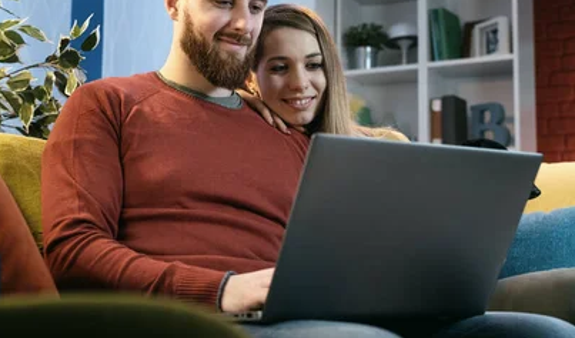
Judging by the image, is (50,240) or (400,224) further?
(50,240)

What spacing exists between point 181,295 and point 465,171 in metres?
0.41

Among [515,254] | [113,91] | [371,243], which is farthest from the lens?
[515,254]

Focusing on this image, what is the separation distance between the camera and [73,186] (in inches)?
51.6

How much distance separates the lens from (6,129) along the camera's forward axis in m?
2.60

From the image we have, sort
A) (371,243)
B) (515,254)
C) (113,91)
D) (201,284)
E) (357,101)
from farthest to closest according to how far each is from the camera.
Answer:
(357,101) > (515,254) > (113,91) > (201,284) > (371,243)

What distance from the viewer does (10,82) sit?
202cm

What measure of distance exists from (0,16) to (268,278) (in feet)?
5.84

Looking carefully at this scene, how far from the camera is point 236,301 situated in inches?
44.0

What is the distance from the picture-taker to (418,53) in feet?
14.8

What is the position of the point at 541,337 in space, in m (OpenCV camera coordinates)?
(0.33, 0.22, 1.14)

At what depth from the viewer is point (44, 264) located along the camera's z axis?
120 centimetres

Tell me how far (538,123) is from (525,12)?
60 centimetres

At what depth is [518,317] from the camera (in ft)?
3.93

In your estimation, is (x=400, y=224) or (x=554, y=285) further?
(x=554, y=285)

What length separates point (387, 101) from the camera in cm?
487

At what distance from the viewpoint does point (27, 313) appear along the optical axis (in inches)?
18.0

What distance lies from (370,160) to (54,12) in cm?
209

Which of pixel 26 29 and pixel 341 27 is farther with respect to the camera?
pixel 341 27

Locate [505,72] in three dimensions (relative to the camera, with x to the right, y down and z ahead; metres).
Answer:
(1.14, -0.51, 4.54)

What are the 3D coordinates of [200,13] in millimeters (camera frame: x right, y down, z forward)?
(-163, -292, 1616)

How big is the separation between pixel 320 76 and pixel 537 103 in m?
3.02

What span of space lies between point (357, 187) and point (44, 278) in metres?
0.47
